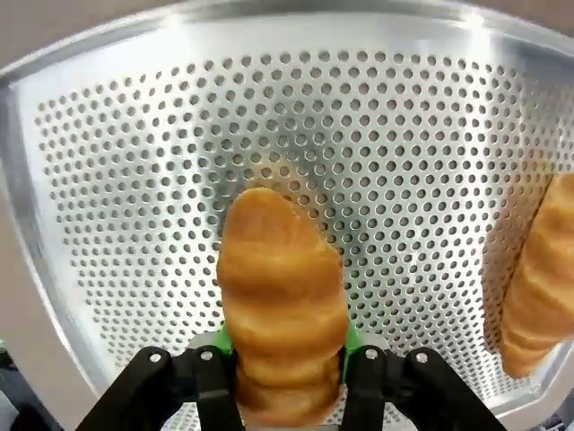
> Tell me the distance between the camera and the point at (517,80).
about 12.3 cm
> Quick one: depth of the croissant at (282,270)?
about 10.3 cm
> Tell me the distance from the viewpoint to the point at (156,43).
about 11.9 cm
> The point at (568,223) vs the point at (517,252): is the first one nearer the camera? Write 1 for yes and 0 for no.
1
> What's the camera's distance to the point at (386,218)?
about 15.2 cm
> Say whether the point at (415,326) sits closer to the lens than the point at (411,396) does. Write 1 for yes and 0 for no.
0
